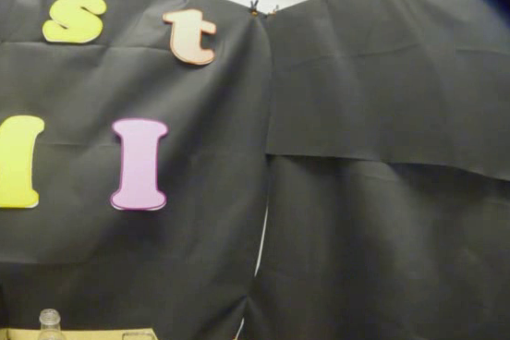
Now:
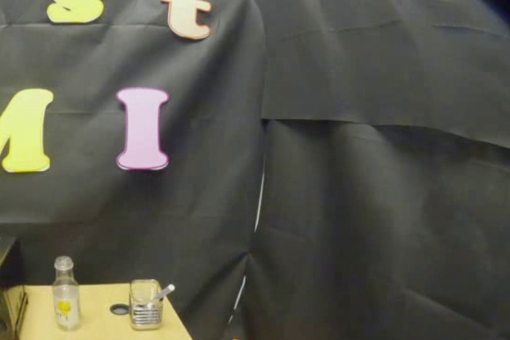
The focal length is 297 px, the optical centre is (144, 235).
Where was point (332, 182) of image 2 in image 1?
[340, 224]
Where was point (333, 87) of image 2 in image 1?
[344, 120]
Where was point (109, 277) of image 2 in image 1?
[99, 322]
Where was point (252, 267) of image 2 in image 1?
[251, 311]
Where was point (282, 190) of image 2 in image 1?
[285, 231]
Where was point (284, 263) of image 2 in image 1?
[285, 308]
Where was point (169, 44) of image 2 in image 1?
[171, 70]
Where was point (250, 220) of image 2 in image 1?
[251, 264]
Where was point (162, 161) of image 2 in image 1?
[159, 201]
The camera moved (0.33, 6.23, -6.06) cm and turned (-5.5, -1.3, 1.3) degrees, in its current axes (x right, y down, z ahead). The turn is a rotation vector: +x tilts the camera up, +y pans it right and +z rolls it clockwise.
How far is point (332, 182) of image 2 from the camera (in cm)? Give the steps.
In image 1: (340, 224)
Lens distortion: too large to triangulate
Depth by eye: about 70.6 cm
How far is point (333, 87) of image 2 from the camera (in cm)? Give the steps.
In image 1: (344, 120)
Lens distortion: too large to triangulate
Depth by eye: about 63.1 cm
